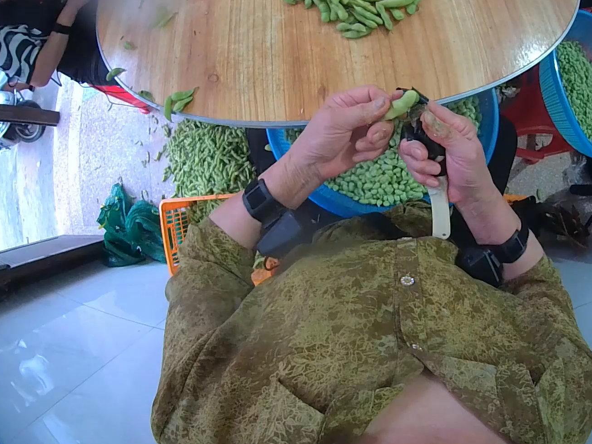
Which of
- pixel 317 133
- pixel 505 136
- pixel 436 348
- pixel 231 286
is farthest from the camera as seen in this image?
pixel 505 136

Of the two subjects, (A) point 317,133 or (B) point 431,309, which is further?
(A) point 317,133

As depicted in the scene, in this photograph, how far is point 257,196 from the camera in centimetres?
31.2

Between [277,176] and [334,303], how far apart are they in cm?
15.2

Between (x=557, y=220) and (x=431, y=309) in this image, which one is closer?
(x=431, y=309)

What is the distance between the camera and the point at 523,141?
2.750 feet

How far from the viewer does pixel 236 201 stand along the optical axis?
32.4 cm

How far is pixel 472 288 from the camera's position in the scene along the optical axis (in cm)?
21.6

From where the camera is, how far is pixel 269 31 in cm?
32.0

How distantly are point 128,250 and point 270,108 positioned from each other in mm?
1306

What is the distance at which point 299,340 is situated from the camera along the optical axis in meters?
0.193

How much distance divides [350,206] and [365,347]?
1.074 feet

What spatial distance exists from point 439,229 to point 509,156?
411 mm

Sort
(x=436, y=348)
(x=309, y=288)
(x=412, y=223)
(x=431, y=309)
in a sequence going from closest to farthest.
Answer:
(x=436, y=348), (x=431, y=309), (x=309, y=288), (x=412, y=223)

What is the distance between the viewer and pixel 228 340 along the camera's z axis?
0.226 metres

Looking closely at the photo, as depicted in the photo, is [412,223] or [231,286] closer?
[231,286]

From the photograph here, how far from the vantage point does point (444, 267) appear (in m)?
0.240

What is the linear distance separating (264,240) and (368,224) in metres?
0.166

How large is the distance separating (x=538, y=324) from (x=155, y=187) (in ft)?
4.863

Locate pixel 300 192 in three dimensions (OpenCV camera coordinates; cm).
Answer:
(0.5, -3.4, 31.8)

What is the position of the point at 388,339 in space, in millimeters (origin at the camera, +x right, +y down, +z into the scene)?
(65, 89, 187)

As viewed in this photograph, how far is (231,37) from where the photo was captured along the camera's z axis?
1.093ft

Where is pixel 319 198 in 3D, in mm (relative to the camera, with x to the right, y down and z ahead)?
(40, -41, 478)
